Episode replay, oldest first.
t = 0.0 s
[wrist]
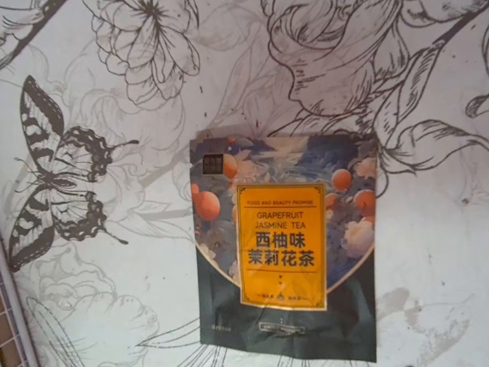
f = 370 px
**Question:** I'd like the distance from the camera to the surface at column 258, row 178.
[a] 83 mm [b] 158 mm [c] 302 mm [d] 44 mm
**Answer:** [b]

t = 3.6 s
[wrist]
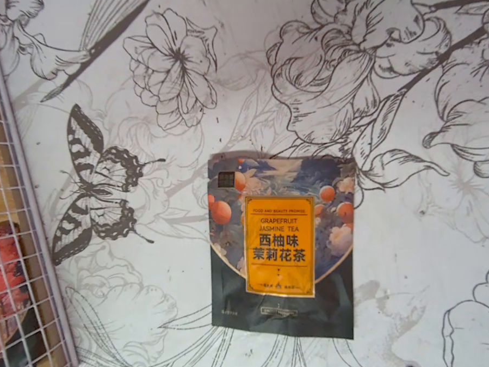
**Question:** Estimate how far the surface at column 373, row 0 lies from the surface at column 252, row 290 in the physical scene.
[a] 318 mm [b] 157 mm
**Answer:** [b]

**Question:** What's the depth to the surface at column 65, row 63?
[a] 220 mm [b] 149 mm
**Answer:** [a]

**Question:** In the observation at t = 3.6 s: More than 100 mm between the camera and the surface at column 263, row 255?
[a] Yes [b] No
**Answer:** [a]

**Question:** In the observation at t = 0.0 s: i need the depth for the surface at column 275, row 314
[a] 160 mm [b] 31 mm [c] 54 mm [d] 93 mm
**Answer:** [a]

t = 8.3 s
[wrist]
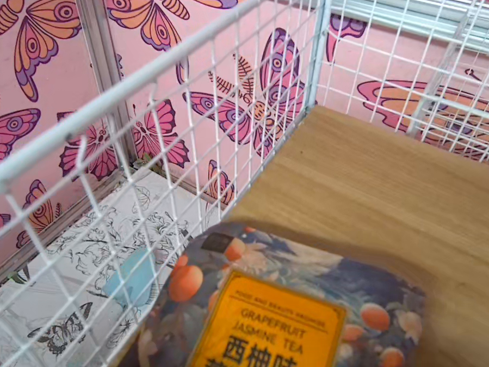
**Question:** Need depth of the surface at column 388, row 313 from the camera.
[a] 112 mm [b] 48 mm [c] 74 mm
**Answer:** [a]

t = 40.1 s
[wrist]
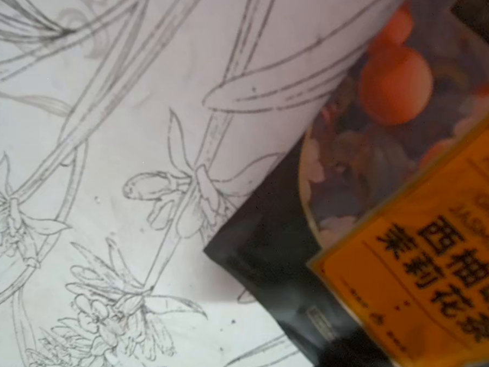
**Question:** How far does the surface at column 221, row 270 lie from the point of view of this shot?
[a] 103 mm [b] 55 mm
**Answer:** [a]

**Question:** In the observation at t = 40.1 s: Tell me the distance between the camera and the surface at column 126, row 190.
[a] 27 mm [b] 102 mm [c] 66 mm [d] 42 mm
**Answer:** [b]

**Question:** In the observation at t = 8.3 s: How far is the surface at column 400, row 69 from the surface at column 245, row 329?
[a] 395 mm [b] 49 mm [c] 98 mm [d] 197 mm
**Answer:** [a]

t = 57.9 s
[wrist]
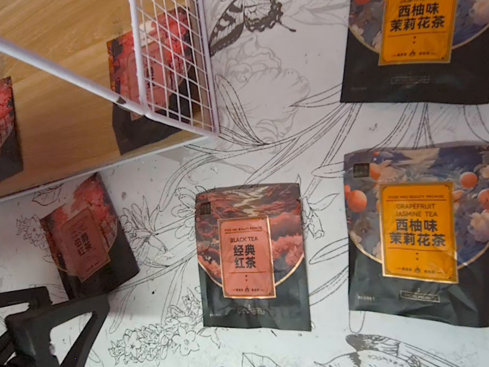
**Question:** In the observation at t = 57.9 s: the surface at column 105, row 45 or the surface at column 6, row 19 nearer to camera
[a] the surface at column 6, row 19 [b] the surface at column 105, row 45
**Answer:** [b]

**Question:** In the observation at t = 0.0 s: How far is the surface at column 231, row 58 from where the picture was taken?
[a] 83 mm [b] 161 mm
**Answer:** [b]

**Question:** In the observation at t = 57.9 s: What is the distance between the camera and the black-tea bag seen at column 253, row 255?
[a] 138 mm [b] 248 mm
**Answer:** [b]

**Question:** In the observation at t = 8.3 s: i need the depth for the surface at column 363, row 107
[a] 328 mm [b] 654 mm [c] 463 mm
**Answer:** [c]

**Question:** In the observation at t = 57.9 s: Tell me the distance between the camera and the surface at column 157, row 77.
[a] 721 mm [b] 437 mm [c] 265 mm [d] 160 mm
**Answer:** [c]

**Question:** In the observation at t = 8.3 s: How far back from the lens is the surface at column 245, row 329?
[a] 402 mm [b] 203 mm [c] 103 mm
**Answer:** [c]

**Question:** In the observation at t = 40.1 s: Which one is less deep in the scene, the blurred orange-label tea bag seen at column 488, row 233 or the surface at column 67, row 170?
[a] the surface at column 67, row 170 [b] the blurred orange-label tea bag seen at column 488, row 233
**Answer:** [b]

